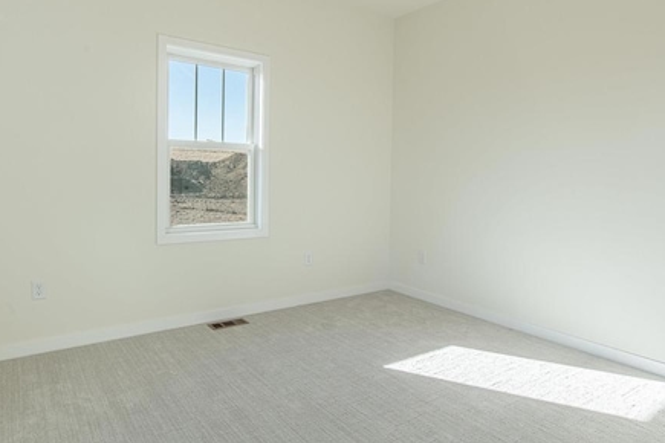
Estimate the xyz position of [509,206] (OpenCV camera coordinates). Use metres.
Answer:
(1.39, -0.12, 3.54)

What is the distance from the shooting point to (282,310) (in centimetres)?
389

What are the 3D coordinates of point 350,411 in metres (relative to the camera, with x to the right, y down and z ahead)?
(0.09, 0.93, 2.29)

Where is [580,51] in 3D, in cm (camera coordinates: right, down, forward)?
(170, -118, 302)

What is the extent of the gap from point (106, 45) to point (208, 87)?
813 millimetres

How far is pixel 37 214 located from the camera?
9.19 ft

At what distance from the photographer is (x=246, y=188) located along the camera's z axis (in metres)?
3.83

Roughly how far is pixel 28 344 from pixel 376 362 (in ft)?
7.16

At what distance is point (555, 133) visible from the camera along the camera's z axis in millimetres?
3203

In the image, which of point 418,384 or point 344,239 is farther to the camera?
point 344,239

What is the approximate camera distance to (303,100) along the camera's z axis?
3.92 meters

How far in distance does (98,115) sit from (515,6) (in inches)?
125

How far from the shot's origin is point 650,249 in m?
2.79

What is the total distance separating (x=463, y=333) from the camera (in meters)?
3.43

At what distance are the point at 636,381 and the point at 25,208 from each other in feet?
12.5

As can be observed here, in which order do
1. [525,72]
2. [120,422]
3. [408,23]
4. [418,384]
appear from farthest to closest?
[408,23]
[525,72]
[418,384]
[120,422]

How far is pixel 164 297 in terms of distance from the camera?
3.35 m

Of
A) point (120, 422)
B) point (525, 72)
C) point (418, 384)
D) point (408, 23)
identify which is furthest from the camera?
point (408, 23)

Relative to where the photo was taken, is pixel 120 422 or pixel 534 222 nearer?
pixel 120 422

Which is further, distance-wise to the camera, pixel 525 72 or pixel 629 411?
pixel 525 72

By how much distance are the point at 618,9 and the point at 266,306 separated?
3351 mm

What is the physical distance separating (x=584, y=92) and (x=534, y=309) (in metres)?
1.61

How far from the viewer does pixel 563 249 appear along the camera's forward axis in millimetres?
3233
